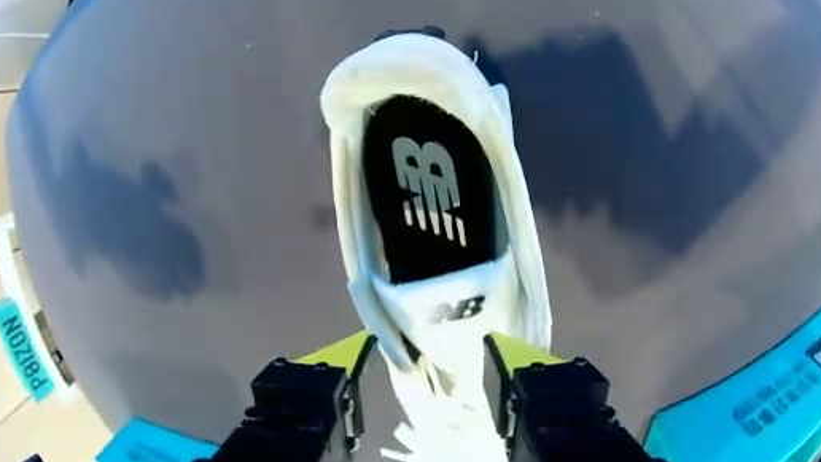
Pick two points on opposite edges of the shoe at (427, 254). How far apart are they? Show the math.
Physical size ≈ 7.7 cm
Endpoints: (346, 269), (537, 235)
Apparent size = √((537 - 346)² + (269 - 235)²) = 194 px
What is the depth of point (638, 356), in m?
0.225
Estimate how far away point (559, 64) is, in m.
0.185
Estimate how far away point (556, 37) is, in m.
0.181
